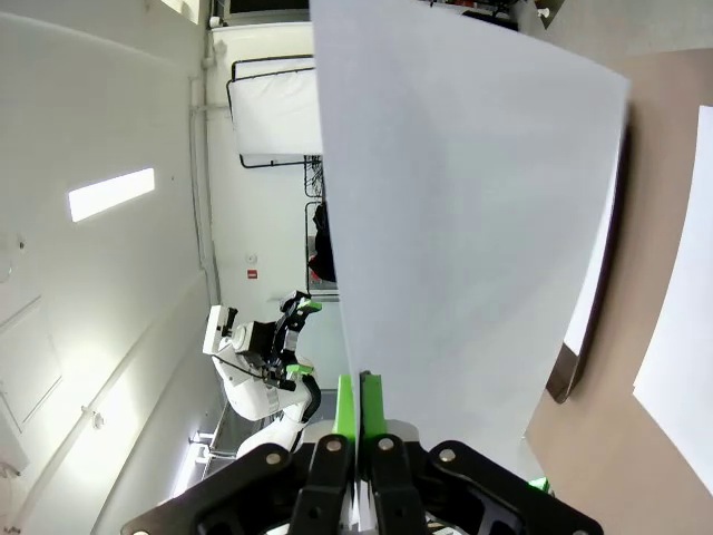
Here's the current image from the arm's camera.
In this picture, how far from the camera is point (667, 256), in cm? 31 cm from the camera.
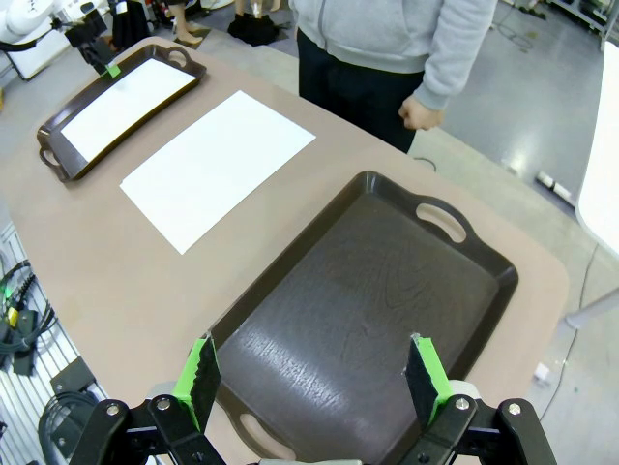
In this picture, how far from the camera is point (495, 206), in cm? 159 cm from the camera.
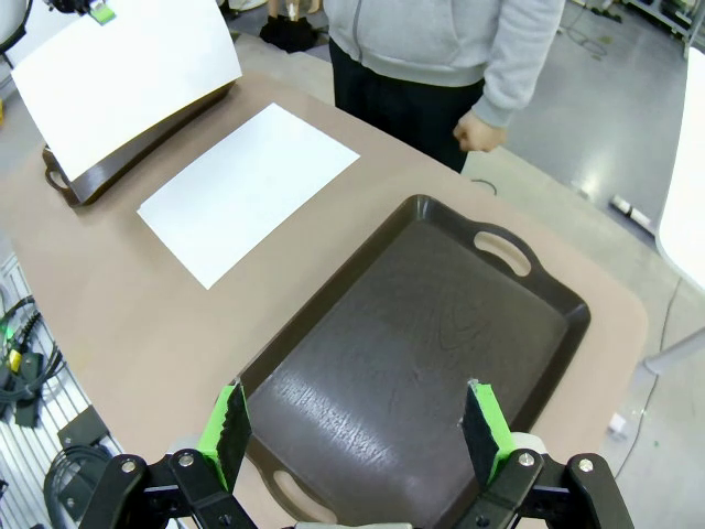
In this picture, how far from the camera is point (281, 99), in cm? 67 cm from the camera.
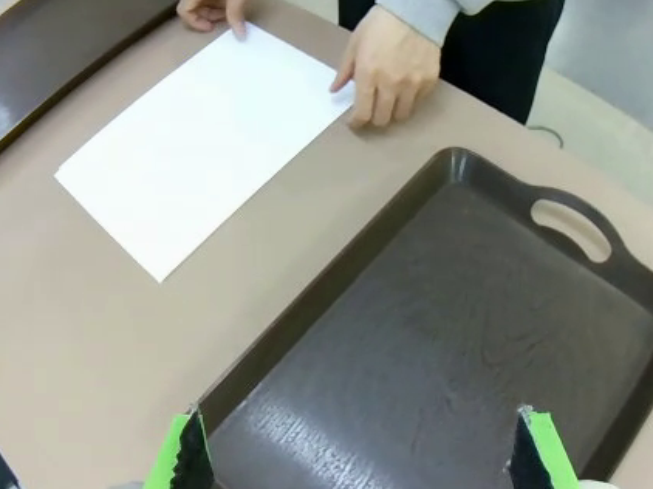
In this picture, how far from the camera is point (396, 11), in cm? 51 cm from the camera.
